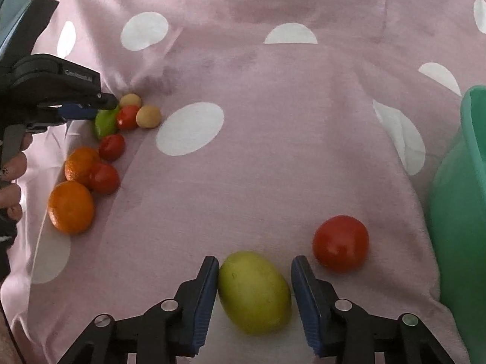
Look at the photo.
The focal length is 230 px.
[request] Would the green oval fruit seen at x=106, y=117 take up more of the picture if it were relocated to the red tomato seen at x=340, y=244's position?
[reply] Yes.
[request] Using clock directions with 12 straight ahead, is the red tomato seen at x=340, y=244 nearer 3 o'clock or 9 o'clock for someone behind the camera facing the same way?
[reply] 3 o'clock.
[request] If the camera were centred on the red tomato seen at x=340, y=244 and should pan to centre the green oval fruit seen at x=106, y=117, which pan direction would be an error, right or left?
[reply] Right.
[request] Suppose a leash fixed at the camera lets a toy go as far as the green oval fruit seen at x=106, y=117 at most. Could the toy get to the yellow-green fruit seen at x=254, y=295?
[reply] Yes.
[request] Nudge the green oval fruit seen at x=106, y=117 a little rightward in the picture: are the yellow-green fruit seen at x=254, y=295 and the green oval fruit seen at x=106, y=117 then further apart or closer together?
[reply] Closer together.
